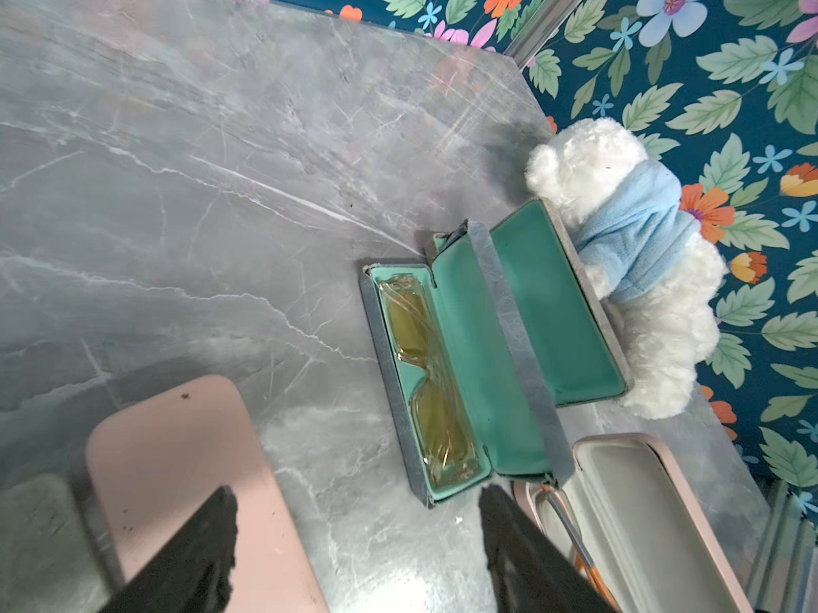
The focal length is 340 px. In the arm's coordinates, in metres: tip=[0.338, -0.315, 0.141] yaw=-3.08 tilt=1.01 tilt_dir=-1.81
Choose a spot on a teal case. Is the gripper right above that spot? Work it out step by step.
Teal case: pixel (570, 335)
Where the gripper would land: (287, 497)
Gap right in the image ≈ 0.214 m
Gap up in the image ≈ 0.110 m
Image right, in the arm's axes = (cos(yaw), sin(yaw)) = (cos(-3.08), sin(-3.08)) = (-0.998, -0.062)
Image up, in the arm's axes = (-sin(yaw), cos(yaw)) = (0.062, -0.998)
Move = gap right × image right + gap up × image up = 0.214 × (-0.998, -0.062) + 0.110 × (0.062, -0.998) = (-0.207, -0.123) m
New position = tip + move = (0.338, -0.315) + (-0.207, -0.123) = (0.131, -0.438) m
Distance to move = √((-0.207)² + (-0.123)²) = 0.241 m
Lined up (within 0.02 m)? 0.241 ≥ 0.02, so no
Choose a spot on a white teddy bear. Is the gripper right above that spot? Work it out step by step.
White teddy bear: pixel (581, 167)
Where the gripper would land: (287, 497)
Gap right in the image ≈ 0.260 m
Gap up in the image ≈ 0.283 m
Image right, in the arm's axes = (cos(yaw), sin(yaw)) = (cos(-3.08), sin(-3.08)) = (-0.998, -0.062)
Image up, in the arm's axes = (-sin(yaw), cos(yaw)) = (0.062, -0.998)
Move = gap right × image right + gap up × image up = 0.260 × (-0.998, -0.062) + 0.283 × (0.062, -0.998) = (-0.242, -0.299) m
New position = tip + move = (0.338, -0.315) + (-0.242, -0.299) = (0.096, -0.614) m
Distance to move = √((-0.242)² + (-0.299)²) = 0.385 m
Lined up (within 0.02 m)? 0.385 ≥ 0.02, so no
